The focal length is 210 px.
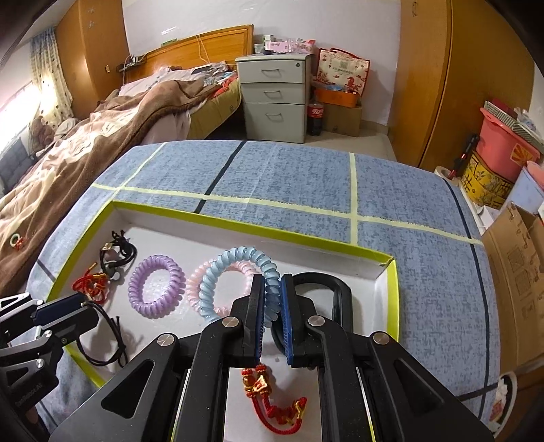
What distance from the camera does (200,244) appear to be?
0.18m

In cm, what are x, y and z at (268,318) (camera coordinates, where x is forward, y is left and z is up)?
(11.4, 0.1, -5.2)

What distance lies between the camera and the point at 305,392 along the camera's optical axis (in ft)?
0.33

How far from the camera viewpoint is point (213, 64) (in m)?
1.12

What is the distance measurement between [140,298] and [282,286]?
0.12 metres

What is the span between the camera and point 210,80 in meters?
1.06

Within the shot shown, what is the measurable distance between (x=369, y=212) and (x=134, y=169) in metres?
0.34

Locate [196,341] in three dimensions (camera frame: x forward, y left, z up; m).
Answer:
(0.069, 0.029, -0.044)

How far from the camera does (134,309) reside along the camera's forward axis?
13.8cm

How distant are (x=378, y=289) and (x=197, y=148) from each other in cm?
30.1

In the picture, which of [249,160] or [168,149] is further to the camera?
[168,149]

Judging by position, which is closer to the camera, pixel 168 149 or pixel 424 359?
pixel 424 359

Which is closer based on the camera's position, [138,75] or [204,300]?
[204,300]

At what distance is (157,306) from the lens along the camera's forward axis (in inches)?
5.35

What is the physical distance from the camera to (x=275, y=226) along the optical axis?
189 mm

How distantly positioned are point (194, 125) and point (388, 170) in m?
0.86

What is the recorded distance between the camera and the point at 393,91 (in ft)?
3.59
